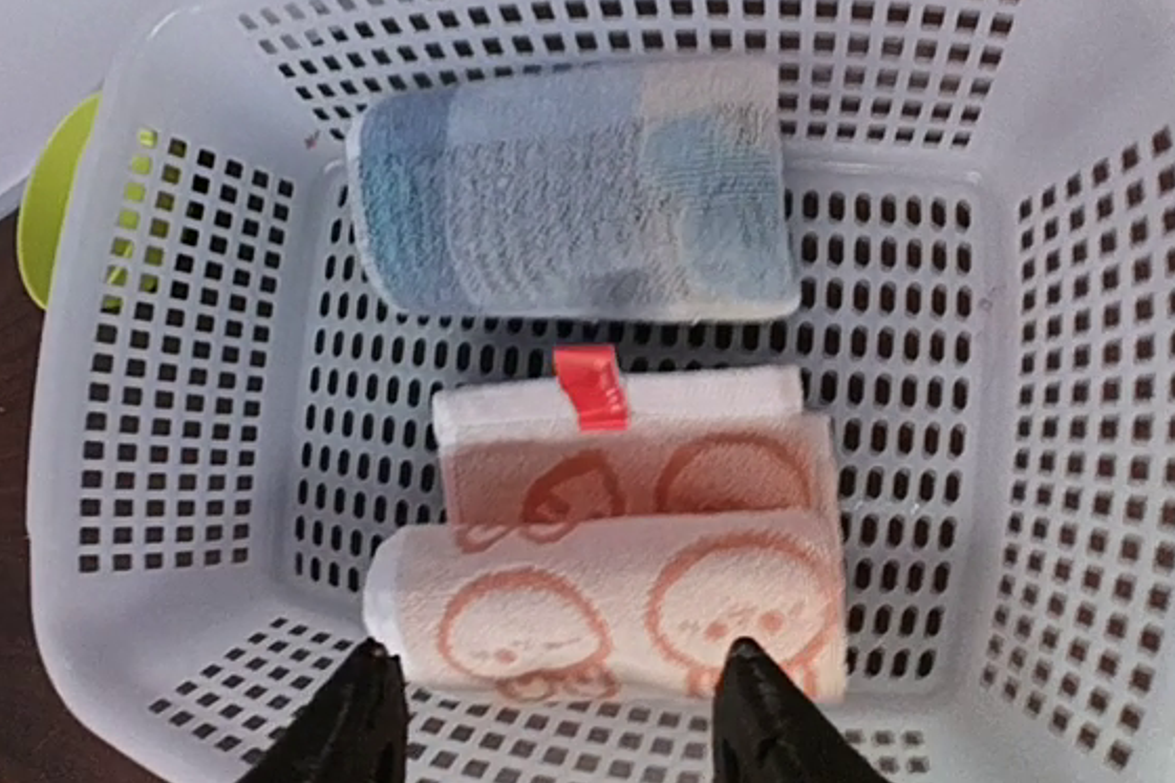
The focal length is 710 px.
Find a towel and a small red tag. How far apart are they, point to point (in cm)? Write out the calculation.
Towel: pixel (599, 189), depth ≈ 19.4 cm
Small red tag: pixel (584, 368), depth ≈ 18.3 cm
Difference across the image ≈ 4.8 cm
Depth difference = 19.4 - 18.3 = 1.1 cm
Straight-line distance = √(difference across the image² + depth difference²) = √(4.8² + 1.1²) = 4.9 cm
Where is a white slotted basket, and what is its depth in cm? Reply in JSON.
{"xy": [993, 101], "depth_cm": 19.2}
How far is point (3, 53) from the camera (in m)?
0.297
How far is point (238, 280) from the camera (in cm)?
26.8
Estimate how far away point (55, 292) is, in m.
0.206
